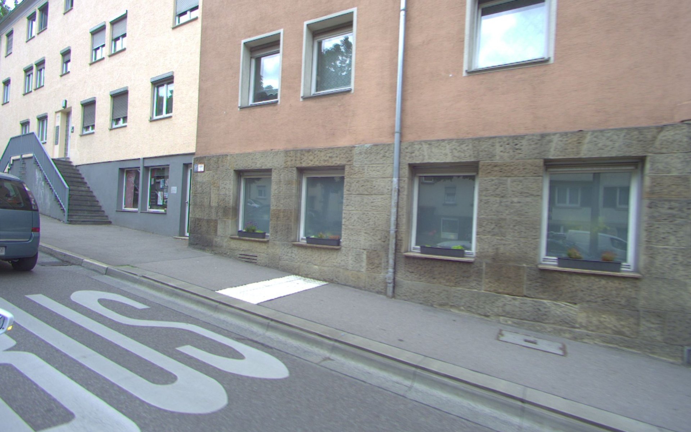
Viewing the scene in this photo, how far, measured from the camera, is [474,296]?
5.67 meters

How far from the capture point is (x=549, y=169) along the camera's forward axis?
5.47m

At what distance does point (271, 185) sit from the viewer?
777cm

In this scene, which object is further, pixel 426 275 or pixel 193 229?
pixel 193 229

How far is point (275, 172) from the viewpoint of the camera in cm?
779

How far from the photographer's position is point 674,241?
178 inches

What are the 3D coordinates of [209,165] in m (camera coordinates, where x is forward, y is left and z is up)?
(8.86, 3.44, 1.45)

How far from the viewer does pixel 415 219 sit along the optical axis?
6.55 m

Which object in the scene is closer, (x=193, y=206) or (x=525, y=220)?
(x=525, y=220)

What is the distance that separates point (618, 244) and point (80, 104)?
62.1 ft

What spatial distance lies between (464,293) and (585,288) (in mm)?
1647

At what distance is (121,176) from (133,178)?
22.9 inches

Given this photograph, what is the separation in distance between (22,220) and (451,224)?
22.0 ft

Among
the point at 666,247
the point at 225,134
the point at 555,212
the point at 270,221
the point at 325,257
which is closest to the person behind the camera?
the point at 666,247

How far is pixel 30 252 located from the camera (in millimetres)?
5306

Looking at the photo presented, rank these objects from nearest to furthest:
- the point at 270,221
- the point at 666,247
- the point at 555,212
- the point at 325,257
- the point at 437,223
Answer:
the point at 666,247
the point at 555,212
the point at 437,223
the point at 325,257
the point at 270,221

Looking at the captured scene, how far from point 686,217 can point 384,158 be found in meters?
4.25

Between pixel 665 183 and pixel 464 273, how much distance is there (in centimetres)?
280

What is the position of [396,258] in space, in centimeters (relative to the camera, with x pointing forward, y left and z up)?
(636, -89, -57)

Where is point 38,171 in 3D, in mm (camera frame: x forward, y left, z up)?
(14066, 12228, 2071)

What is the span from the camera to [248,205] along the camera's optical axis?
8.71 metres

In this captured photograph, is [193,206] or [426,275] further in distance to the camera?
[193,206]

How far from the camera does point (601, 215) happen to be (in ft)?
17.2
